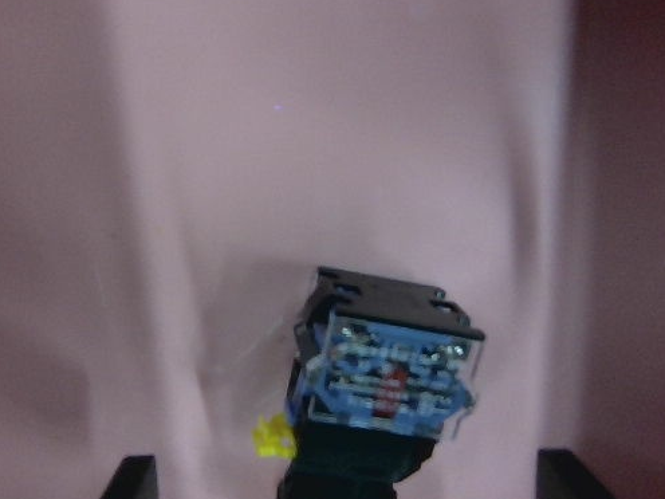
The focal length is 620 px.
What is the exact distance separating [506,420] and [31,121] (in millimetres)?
140

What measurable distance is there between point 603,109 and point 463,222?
0.131ft

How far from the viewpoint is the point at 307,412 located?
130 mm

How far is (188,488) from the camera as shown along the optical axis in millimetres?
168

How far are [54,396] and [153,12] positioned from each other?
0.10 meters

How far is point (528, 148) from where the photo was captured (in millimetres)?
146

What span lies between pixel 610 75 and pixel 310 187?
0.235ft

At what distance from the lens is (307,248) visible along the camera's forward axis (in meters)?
0.15

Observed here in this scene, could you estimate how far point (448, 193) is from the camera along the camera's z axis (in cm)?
14.8

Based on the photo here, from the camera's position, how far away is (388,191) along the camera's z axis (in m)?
0.15

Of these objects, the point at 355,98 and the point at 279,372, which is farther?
the point at 279,372

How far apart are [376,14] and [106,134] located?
0.209ft

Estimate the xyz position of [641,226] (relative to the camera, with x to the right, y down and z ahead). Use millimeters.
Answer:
(75, -6, 156)

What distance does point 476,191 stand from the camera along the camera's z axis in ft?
0.49

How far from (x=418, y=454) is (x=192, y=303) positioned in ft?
0.20

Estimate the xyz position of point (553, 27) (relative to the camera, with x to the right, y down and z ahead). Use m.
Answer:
(0.048, -0.048, 0.137)

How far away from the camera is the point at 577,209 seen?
0.15 m

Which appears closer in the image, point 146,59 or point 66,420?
point 146,59

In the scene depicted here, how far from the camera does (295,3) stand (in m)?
0.13

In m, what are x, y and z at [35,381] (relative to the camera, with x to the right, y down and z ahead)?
(-0.074, 0.033, 0.150)
